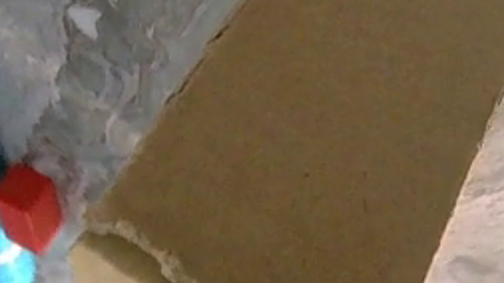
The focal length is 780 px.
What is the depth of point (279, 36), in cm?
13.9
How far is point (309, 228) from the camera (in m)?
0.122
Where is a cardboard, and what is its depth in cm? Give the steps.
Pixel: (252, 262)
Edge pixels: (168, 105), (448, 222)
Size in the image = √((448 − 168)² + (222 − 105)²) = 303 px
Real size ≈ 4.9 cm
Distance from the camera = focal length × real size / size in the image = 780 × 4.9 / 303 = 12.6 cm
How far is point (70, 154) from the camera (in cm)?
47.2
